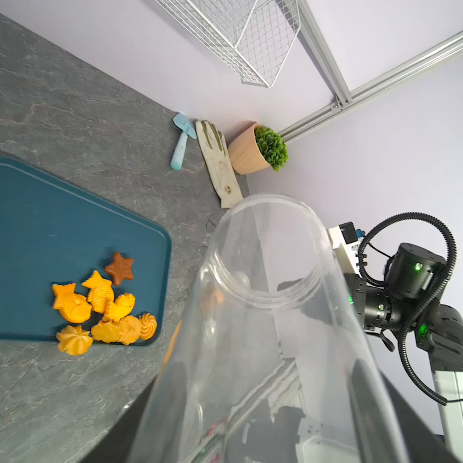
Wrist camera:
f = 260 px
Query: You're trying to reach the teal tray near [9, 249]. Move left or right?
Result: left
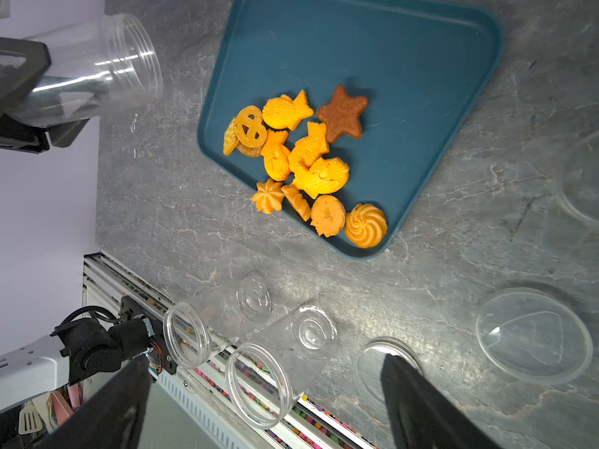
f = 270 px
Query: You're trying to reach the teal tray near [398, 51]. Move left or right?
Result: right
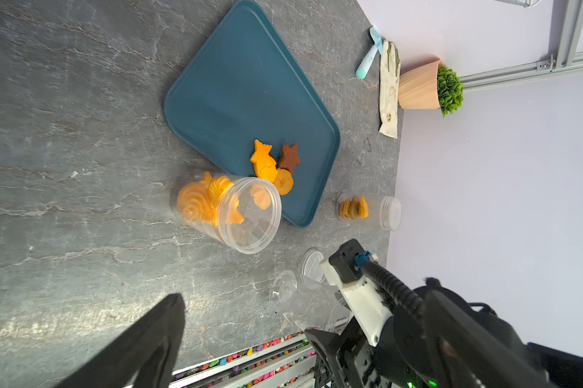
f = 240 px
Query: You're trying to reach the blue tray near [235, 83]. Move left or right?
Result: left
